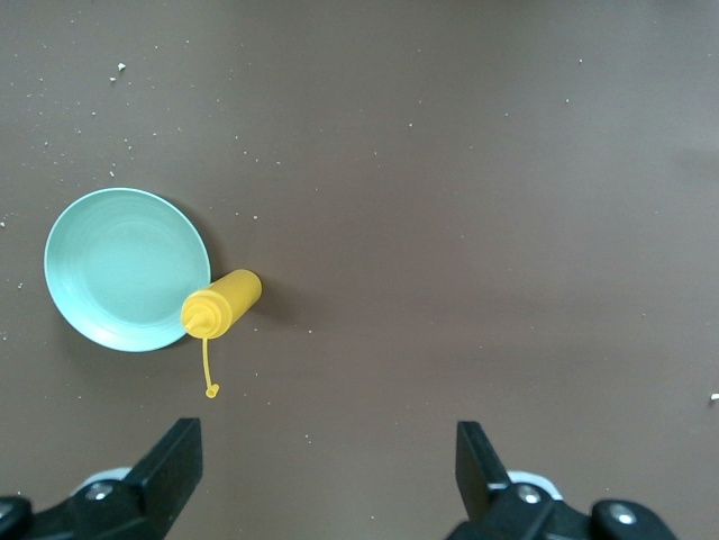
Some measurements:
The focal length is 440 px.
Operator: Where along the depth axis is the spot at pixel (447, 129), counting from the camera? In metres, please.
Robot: 0.513 metres
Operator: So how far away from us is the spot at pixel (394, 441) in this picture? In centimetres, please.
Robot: 58.2 centimetres
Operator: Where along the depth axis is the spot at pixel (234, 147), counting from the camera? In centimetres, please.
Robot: 51.5 centimetres
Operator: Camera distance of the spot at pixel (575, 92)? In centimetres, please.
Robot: 50.6 centimetres
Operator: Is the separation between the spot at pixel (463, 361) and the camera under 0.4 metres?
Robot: no
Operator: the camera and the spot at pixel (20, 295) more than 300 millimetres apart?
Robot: yes
